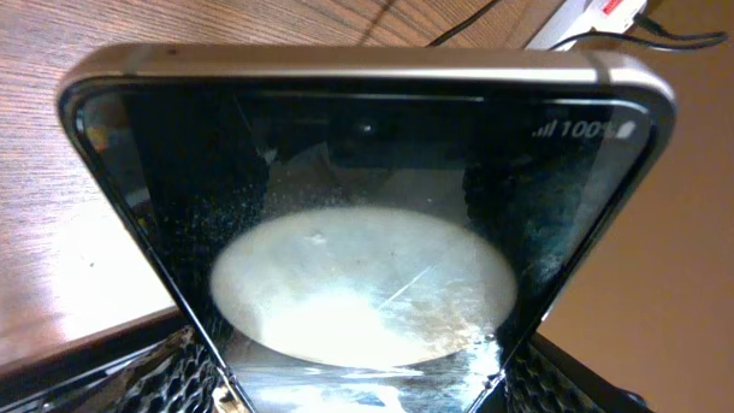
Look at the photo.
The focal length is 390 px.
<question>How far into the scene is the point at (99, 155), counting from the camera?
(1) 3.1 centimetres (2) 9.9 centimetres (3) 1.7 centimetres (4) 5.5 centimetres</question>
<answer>4</answer>
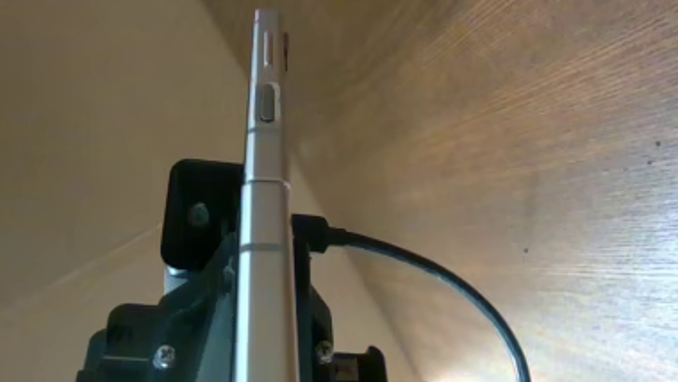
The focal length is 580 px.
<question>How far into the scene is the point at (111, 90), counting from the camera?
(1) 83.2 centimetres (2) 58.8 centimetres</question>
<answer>1</answer>
